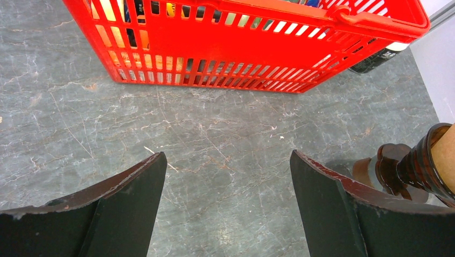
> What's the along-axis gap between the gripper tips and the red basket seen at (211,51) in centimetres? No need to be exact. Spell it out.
Twenty centimetres.
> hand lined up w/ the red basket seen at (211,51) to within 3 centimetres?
No.
